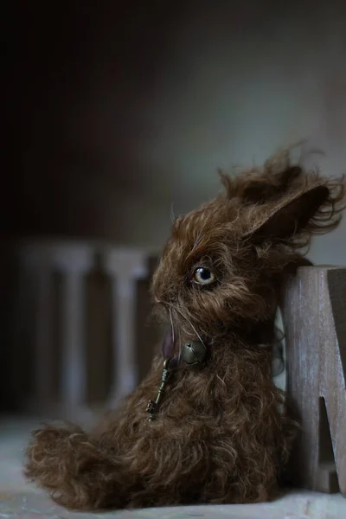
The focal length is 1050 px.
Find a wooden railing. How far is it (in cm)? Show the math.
Pixel: (81, 323)
Endpoints: (67, 413), (93, 244)
Span in the image = √((93 − 67)² + (413 − 244)²) = 171 px
True span ≈ 11.5 cm
Depth = focal length × true span / span in the image = 1050 × 11.5 / 171 = 70.6 cm
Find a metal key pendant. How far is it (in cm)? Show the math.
Pixel: (160, 391)
Endpoints: (149, 420), (169, 359)
Span in the image = √((169 − 149)² + (420 − 359)²) = 64 px
True span ≈ 2.9 cm
Depth = focal length × true span / span in the image = 1050 × 2.9 / 64 = 47.6 cm
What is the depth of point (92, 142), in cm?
78.1
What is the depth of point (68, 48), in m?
0.77
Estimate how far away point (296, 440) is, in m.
0.48
